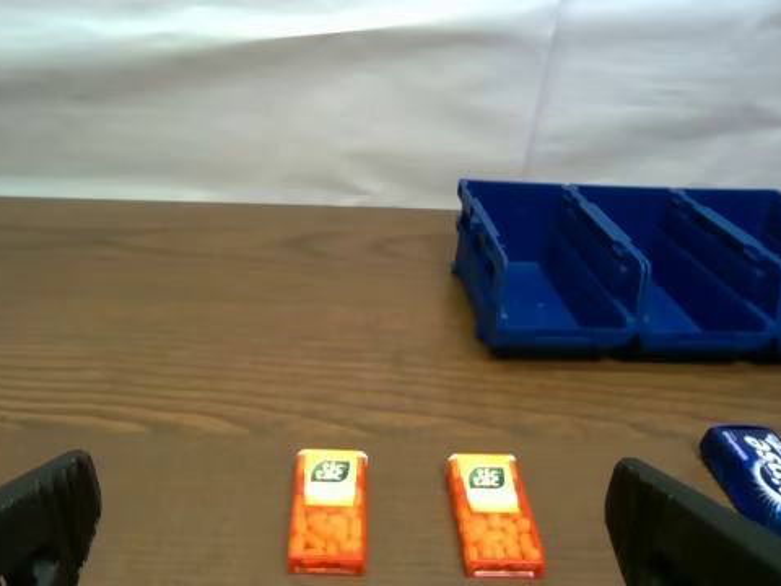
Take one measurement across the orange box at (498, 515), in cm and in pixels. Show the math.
Physical size ≈ 3.6 cm
Edges: (460, 523), (528, 509)
Size in pixels = √((528 - 460)² + (523 - 509)²) = 69 px
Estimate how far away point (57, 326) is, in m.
0.41
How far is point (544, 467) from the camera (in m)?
0.30
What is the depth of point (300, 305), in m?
0.44
